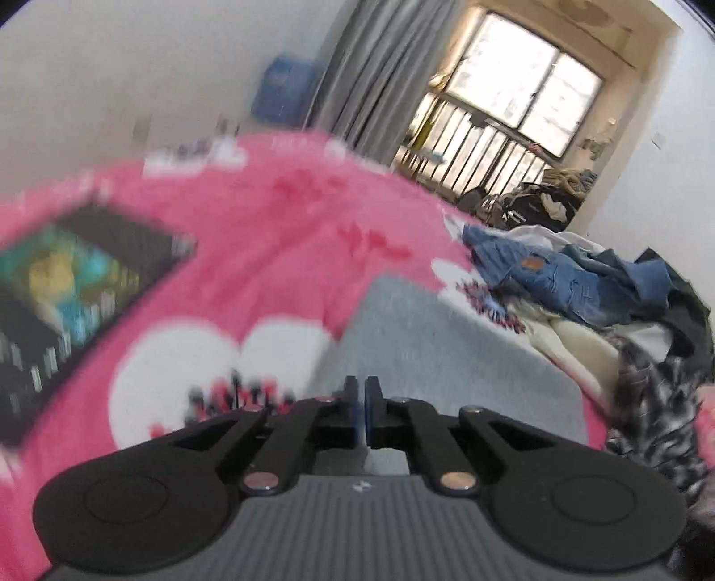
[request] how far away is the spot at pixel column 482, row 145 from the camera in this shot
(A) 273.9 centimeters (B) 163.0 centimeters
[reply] A
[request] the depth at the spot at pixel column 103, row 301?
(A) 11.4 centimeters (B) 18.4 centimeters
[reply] B
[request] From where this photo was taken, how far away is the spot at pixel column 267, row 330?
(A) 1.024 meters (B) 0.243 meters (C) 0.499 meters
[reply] B
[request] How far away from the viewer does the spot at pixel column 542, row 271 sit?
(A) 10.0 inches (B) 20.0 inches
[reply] B
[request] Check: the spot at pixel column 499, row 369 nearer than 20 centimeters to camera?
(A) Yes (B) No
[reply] B
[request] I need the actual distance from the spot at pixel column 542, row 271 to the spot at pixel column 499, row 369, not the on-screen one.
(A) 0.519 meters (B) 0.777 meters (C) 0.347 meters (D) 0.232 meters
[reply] C
